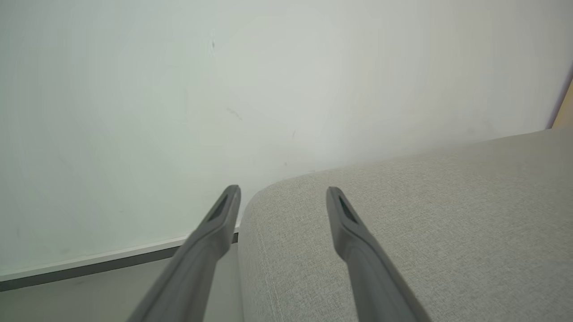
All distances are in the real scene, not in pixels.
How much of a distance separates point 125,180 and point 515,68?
1.31 meters

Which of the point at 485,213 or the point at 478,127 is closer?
the point at 485,213

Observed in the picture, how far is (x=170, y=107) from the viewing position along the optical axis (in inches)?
20.58

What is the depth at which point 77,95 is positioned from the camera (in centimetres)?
46.1

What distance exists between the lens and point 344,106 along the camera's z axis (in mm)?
637

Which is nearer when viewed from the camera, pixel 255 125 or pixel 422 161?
pixel 422 161

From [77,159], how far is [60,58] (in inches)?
8.92

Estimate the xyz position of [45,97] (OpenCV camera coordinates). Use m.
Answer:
(-0.522, -0.176, 0.445)

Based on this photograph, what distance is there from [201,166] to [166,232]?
251mm

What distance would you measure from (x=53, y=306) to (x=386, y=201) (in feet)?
2.90

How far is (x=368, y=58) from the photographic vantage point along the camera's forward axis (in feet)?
1.93

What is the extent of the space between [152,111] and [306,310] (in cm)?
54.0

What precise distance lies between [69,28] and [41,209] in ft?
1.49

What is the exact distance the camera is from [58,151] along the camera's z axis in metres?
0.50

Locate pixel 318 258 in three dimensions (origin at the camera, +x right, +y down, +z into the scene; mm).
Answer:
(37, 93, 254)

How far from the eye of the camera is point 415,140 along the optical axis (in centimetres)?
75.9

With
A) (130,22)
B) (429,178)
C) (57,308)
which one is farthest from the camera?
(57,308)

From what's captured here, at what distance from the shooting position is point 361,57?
1.917 feet

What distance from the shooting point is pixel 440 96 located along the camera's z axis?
70.2 cm

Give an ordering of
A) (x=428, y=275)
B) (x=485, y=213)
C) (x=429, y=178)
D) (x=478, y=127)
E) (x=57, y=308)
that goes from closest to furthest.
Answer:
(x=428, y=275)
(x=485, y=213)
(x=429, y=178)
(x=57, y=308)
(x=478, y=127)

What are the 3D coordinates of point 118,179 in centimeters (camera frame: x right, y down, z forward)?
(-44.0, 0.0, 56.5)

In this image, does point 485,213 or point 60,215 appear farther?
point 60,215

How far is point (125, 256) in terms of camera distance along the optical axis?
664 millimetres
